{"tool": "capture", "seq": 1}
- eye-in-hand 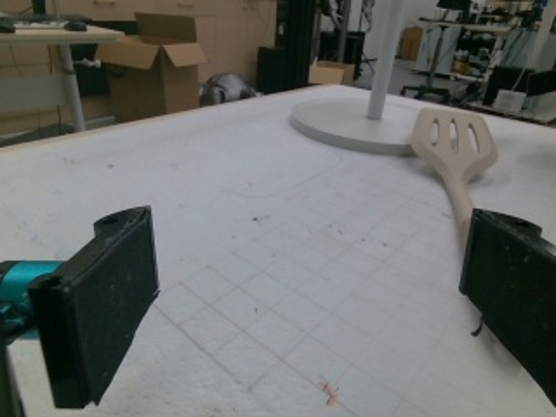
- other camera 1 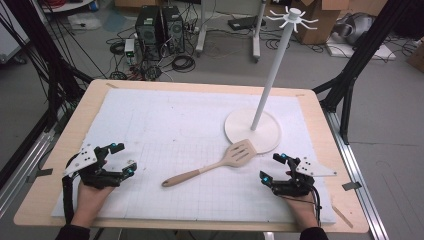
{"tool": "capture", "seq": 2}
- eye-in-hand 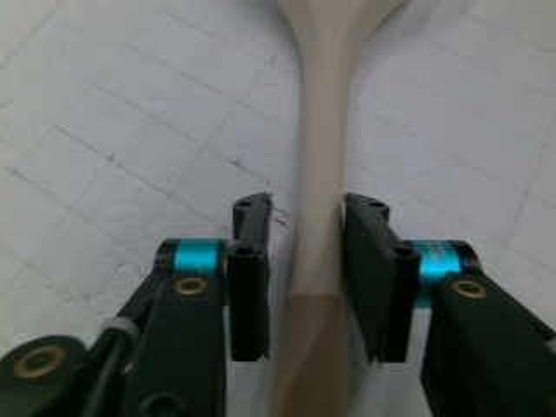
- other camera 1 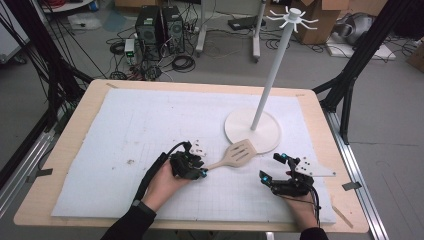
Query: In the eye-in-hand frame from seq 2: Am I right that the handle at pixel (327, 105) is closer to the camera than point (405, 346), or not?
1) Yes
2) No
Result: 2)
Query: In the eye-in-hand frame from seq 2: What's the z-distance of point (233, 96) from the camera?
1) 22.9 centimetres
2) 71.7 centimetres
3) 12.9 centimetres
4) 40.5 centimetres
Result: 3)
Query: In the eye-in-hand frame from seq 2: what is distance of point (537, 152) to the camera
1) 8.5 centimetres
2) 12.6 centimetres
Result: 2)
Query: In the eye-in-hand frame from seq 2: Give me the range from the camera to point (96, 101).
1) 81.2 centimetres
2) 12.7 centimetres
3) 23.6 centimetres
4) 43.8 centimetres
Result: 2)
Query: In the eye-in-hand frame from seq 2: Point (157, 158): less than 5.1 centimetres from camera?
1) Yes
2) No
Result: 2)
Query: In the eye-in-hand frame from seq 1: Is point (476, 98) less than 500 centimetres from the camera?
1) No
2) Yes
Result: 2)
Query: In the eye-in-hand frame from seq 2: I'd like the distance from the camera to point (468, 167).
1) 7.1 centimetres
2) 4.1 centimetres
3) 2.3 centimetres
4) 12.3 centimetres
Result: 4)
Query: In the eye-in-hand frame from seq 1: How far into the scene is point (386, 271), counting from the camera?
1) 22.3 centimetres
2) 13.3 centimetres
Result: 1)
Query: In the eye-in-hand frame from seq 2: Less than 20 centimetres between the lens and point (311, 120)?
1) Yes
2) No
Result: 1)
